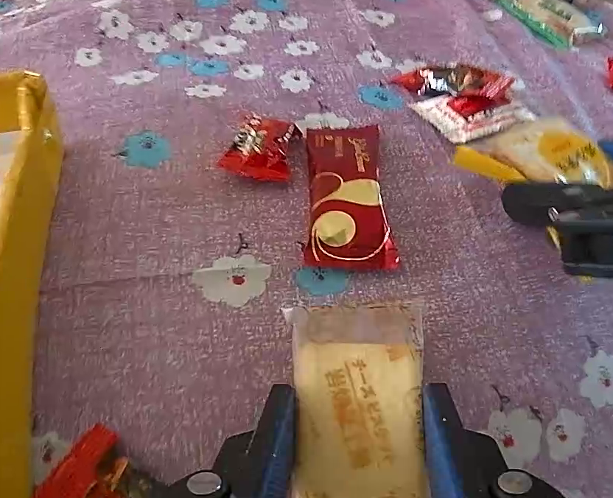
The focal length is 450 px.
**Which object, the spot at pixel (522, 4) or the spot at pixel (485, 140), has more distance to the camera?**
spot at pixel (522, 4)

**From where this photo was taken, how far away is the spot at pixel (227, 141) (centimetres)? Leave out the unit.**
20.7

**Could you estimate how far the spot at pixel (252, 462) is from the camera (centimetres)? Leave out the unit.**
8.5

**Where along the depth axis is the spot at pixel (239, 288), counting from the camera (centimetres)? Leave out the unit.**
16.2

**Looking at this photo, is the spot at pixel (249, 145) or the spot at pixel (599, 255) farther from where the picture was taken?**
spot at pixel (249, 145)

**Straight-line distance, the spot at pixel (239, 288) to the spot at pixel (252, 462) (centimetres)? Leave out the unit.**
8.3

